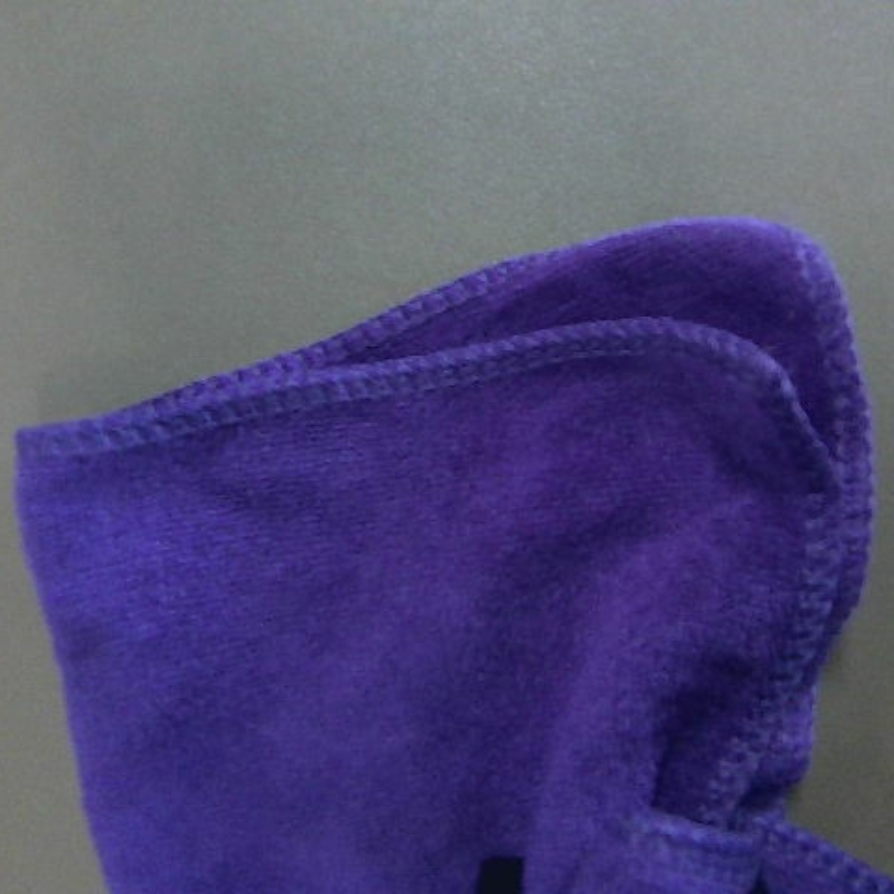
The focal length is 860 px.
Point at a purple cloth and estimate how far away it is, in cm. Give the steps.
Location: (455, 591)
Opposite edges: (42, 602), (867, 549)
Span in pixels = √((867 − 42)² + (602 − 549)²) = 827 px
True span ≈ 14.6 cm
Distance = focal length × true span ÷ span in pixels = 860 × 14.6 ÷ 827 = 15.2 cm
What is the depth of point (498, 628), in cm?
15.4
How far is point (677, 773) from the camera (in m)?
0.144
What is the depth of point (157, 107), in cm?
16.5
